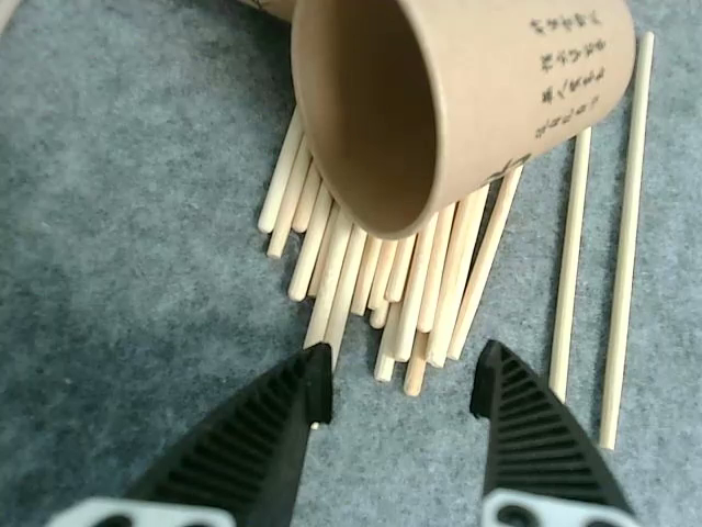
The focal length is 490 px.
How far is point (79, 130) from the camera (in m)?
0.17
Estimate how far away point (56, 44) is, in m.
0.17
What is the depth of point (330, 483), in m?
0.15
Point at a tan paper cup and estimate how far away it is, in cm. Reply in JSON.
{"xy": [512, 77], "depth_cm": 12.3}
